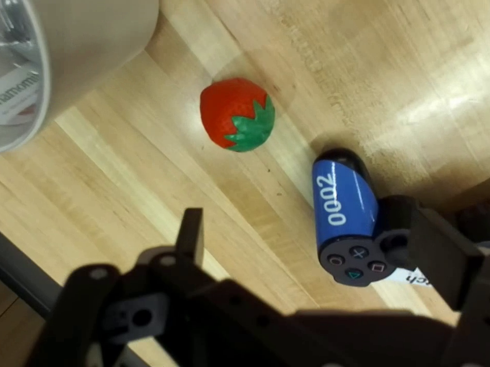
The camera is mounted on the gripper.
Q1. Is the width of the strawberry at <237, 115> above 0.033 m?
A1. Yes

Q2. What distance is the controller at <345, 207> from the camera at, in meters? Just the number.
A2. 0.229

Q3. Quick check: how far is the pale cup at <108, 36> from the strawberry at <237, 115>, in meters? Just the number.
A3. 0.077

